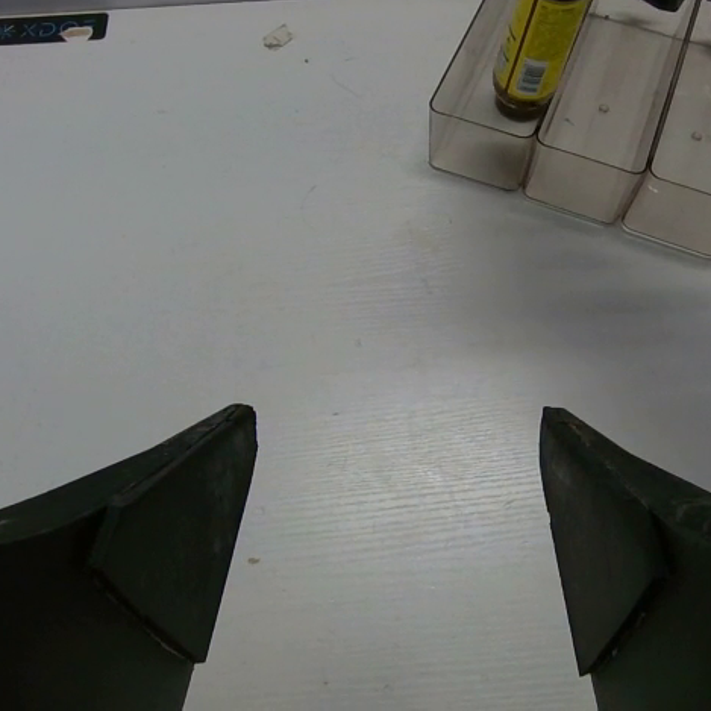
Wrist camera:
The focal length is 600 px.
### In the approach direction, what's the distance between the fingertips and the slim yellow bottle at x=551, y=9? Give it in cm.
27.3

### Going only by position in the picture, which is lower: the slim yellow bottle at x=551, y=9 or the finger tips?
the finger tips

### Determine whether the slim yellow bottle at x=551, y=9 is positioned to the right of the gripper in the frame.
yes

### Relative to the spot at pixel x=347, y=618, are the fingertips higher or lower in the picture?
higher

